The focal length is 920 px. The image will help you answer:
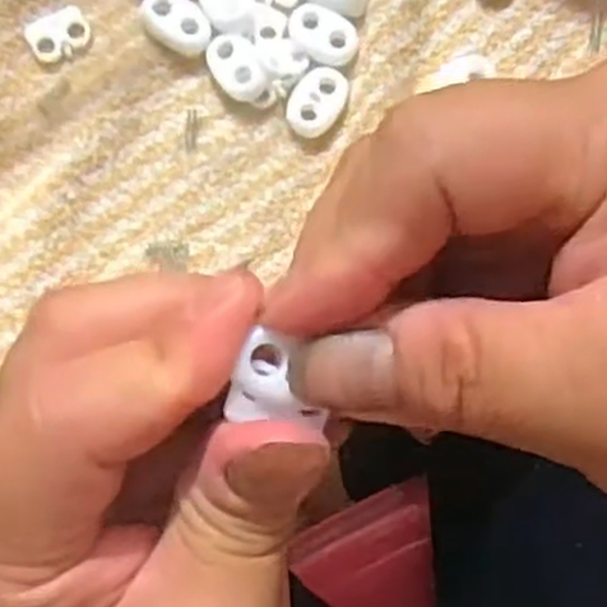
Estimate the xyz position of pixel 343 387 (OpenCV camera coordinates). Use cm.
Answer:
(0.7, 1.4, 15.2)

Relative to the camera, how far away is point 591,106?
0.14m

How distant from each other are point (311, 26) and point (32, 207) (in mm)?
102

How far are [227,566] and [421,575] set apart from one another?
0.29 m

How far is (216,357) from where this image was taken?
0.15m

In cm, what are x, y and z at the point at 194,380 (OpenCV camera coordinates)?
(-1.8, 1.3, 15.2)

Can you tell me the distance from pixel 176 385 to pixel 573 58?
0.670ft

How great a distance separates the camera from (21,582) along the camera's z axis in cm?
15.7

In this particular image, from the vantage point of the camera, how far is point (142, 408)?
0.15m

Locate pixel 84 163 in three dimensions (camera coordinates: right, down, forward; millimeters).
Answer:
(-66, -41, 290)

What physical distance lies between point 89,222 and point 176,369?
0.15 meters

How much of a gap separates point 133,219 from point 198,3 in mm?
69

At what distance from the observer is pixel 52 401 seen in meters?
0.15

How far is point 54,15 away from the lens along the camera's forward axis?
0.30 m

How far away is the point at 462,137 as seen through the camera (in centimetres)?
13.9

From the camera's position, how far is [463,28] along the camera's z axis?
302mm

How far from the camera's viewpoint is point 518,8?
0.30 meters
